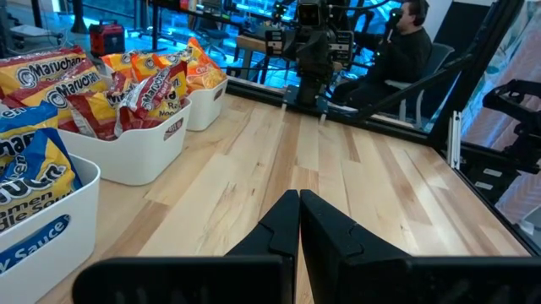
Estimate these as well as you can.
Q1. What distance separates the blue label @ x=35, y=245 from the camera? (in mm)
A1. 178mm.

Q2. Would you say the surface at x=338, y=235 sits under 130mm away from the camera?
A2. Yes.

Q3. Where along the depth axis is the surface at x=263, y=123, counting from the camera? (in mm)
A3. 655mm.

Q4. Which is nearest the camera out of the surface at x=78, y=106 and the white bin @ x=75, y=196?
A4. The white bin @ x=75, y=196.

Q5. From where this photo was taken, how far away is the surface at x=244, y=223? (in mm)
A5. 341mm.

